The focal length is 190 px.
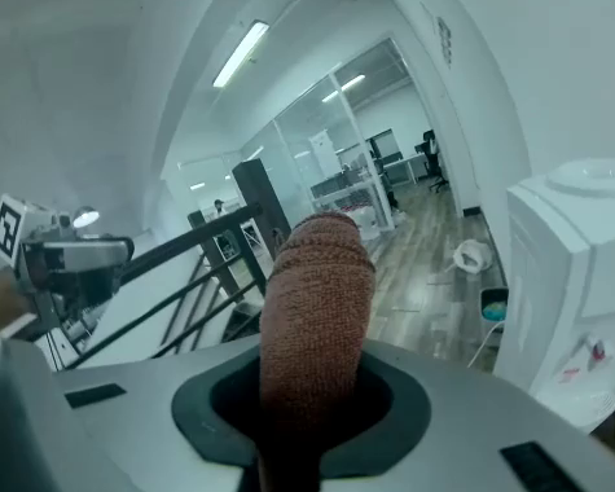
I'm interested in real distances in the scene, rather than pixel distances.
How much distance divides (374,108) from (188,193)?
5.343 meters

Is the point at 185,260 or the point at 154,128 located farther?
the point at 185,260

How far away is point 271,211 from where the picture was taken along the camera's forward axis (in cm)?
119.4

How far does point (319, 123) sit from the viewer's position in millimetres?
2609

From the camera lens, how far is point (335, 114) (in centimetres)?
240.6

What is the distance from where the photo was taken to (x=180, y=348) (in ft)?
6.056

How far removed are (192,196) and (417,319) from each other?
357.5cm

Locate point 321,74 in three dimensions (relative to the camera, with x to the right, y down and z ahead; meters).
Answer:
(0.207, -2.378, 2.163)

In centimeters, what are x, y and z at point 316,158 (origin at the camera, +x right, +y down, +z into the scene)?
(14.6, -137.9, 291.1)

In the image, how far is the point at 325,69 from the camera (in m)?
2.097

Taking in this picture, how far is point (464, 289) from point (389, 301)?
0.546m

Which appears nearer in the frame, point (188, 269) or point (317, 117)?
point (188, 269)

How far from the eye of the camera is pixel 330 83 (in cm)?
219.0

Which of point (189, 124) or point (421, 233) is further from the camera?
point (189, 124)

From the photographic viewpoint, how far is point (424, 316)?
1115mm

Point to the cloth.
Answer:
(316, 293)

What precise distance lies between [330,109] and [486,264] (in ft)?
8.595

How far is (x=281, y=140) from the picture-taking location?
10.108 feet
